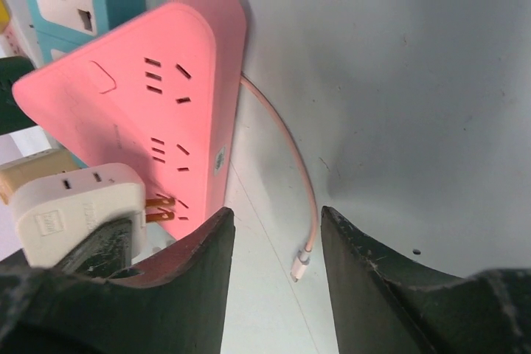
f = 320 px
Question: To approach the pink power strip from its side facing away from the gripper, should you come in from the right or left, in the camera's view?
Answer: Left.

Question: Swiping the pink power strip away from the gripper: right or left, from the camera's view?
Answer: Left.

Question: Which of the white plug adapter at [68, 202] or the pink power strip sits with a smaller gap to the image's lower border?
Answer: The white plug adapter.

